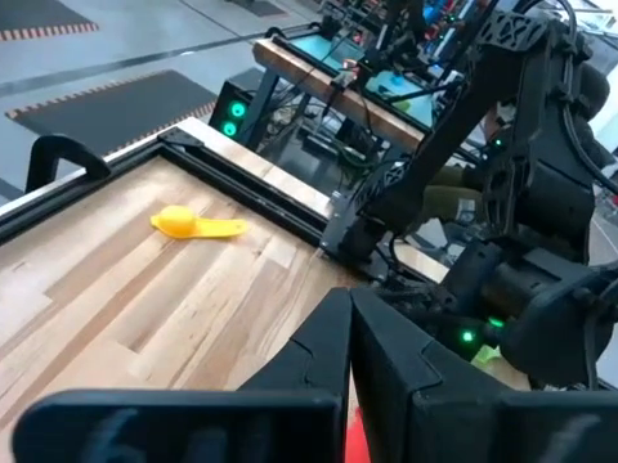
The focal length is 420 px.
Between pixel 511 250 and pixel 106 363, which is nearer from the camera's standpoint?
pixel 511 250

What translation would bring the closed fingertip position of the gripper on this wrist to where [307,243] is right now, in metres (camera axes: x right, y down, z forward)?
(-0.015, 0.001, 0.595)

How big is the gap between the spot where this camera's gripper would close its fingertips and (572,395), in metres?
0.075

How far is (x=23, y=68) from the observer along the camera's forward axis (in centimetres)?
227.6

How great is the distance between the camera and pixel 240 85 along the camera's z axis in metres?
2.158

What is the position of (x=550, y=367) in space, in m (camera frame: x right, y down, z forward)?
(0.153, 0.086, 0.260)

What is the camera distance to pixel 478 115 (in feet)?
1.717

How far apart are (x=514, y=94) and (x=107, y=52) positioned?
3103 millimetres

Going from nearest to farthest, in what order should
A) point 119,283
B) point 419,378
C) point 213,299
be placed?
point 419,378 < point 119,283 < point 213,299

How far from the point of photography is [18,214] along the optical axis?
18.03 inches

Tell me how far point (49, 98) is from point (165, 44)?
1571mm

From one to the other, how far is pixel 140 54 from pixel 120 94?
29.94 inches

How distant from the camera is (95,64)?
2.676 metres

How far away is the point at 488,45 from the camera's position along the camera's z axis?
470 millimetres

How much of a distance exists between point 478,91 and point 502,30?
2.81 inches

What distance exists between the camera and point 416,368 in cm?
6.4

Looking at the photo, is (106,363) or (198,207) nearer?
(106,363)

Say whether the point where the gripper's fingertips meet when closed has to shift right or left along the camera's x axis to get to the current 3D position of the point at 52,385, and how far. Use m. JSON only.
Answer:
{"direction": "left", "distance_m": 0.233}

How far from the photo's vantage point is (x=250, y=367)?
18.37 inches

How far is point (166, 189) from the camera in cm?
63.6

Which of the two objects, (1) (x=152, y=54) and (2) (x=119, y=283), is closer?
(2) (x=119, y=283)

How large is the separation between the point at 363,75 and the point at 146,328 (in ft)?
4.882

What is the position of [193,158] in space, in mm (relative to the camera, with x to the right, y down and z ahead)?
(-194, -123, 707)

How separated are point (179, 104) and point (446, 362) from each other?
3007 mm

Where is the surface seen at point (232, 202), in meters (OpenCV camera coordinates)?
(-0.126, -0.047, 0.690)

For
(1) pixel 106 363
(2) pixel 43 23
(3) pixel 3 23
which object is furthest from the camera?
(2) pixel 43 23

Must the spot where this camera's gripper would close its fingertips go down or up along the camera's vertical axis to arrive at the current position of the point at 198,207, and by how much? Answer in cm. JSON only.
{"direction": "up", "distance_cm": 5.6}
